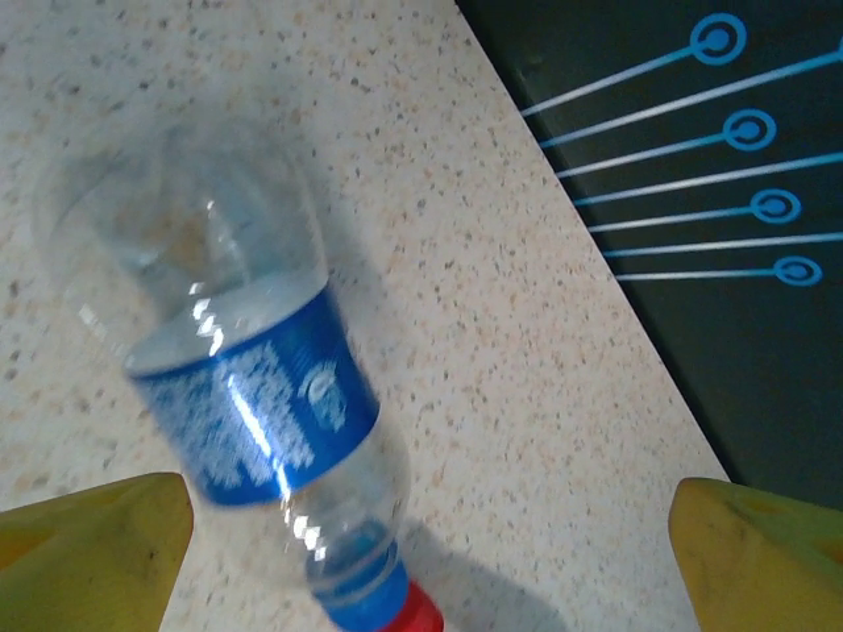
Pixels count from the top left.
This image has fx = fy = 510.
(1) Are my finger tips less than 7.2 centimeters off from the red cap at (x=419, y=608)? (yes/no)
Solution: No.
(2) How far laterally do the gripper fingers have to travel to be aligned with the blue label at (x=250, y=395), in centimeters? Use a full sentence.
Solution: The lateral offset of the blue label at (x=250, y=395) from the gripper fingertips is 4.1 centimeters left.
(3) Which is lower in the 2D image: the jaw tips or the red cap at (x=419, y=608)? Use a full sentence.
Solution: In the 2D image, the red cap at (x=419, y=608) appears lower than the jaw tips.
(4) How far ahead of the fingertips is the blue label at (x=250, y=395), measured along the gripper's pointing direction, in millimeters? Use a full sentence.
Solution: Along where the gripper points, the separation between its tips and the blue label at (x=250, y=395) is 28 millimeters.
